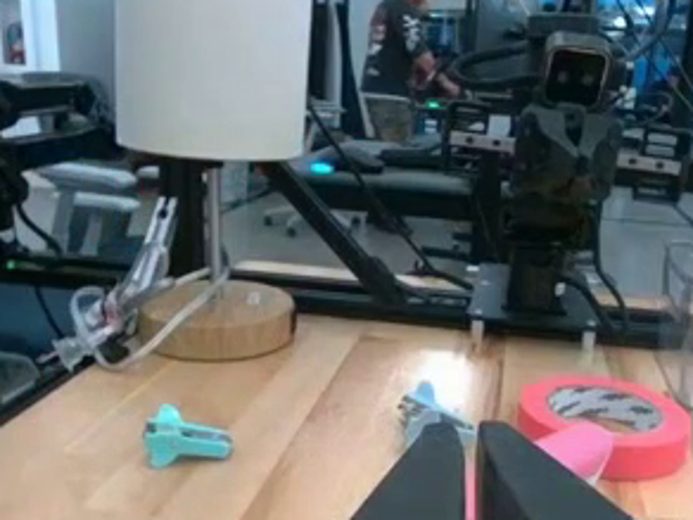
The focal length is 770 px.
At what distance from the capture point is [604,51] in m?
0.568

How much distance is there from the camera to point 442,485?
80mm

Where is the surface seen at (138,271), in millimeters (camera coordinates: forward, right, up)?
(708, -185, -12)

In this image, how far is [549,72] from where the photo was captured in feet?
1.924

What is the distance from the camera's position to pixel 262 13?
0.610m

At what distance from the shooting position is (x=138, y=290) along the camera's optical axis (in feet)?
2.272

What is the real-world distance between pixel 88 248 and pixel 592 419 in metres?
0.678

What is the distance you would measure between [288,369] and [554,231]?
0.286m

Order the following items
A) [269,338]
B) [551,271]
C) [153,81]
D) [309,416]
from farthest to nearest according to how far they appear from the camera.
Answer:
[551,271] → [269,338] → [153,81] → [309,416]

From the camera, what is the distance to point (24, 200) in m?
0.884

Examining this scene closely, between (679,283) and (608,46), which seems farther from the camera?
(679,283)

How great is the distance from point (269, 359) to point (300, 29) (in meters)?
0.273

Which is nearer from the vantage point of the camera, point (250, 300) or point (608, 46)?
point (608, 46)

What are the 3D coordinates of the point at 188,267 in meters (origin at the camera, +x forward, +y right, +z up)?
(0.756, -0.150, -0.008)

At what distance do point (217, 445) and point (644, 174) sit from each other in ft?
1.208

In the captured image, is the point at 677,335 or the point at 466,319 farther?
the point at 466,319

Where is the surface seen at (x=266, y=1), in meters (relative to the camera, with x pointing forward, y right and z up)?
(0.608, -0.059, 0.195)

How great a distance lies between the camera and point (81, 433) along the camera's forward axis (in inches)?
20.60

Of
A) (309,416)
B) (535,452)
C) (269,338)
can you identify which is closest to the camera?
(535,452)

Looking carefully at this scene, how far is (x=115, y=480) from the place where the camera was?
1.528 feet

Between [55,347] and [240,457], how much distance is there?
0.232m

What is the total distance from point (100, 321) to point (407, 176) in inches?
30.09

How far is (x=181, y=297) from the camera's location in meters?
0.697
